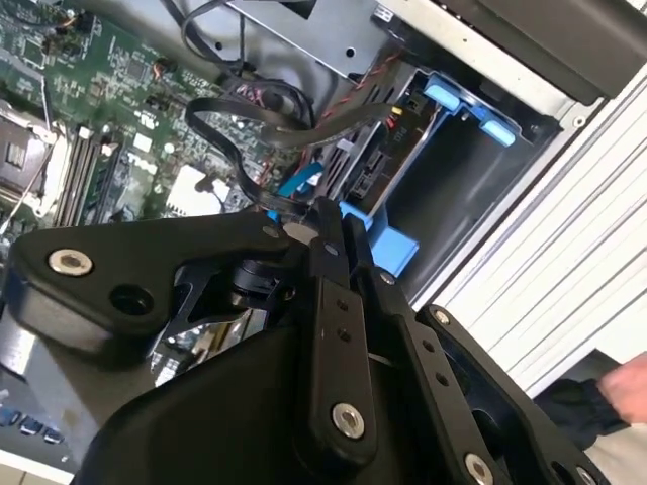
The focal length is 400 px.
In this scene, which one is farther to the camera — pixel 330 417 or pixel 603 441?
pixel 603 441

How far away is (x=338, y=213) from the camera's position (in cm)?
15.2

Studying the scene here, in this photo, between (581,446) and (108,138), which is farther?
(581,446)

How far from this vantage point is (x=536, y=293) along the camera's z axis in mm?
403

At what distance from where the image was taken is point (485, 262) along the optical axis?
1.294 feet

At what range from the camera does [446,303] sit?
42.1cm

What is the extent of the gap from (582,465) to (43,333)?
10.6 centimetres

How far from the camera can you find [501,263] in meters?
0.392

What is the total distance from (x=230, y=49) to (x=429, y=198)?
192 mm

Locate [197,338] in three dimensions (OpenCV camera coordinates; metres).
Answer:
(-0.133, 0.105, 0.425)

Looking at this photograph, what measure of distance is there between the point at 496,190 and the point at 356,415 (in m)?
0.168

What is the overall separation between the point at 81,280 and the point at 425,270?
19.2cm

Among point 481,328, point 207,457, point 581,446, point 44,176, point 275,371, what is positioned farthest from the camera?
point 581,446

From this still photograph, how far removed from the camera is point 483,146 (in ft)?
0.794

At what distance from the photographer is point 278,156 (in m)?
0.335

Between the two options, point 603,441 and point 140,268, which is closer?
point 140,268

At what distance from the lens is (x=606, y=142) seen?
12.98 inches

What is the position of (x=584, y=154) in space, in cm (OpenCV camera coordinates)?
(22.3, -7.4, 33.6)

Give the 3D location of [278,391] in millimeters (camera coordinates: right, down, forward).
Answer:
(-8, 28, 74)

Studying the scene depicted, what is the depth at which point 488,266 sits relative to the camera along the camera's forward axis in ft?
1.297

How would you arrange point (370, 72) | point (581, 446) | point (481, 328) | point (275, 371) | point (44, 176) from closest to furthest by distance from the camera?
point (275, 371) → point (370, 72) → point (44, 176) → point (481, 328) → point (581, 446)

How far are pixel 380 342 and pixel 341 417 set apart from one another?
0.139 ft

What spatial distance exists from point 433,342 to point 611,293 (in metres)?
0.400
